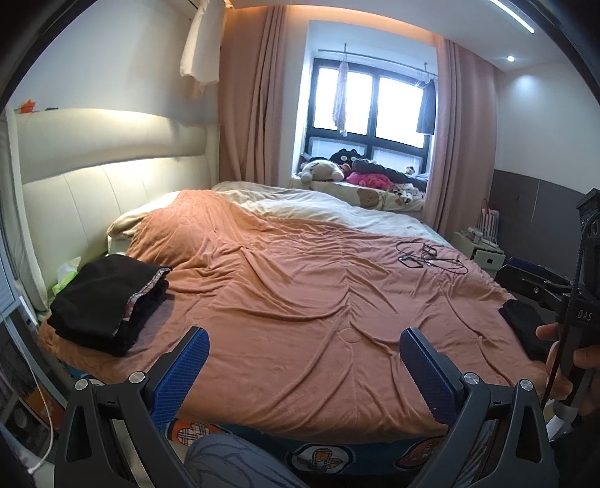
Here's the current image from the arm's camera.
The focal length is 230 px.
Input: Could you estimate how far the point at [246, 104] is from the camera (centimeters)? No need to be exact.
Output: approximately 149cm
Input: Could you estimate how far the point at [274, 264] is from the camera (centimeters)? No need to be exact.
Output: approximately 78cm
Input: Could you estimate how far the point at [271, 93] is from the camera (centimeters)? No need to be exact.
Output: approximately 148cm
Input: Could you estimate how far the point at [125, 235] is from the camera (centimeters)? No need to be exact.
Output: approximately 65cm
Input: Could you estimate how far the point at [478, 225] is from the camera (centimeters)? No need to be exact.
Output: approximately 162cm
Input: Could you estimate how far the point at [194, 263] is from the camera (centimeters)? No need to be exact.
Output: approximately 71cm
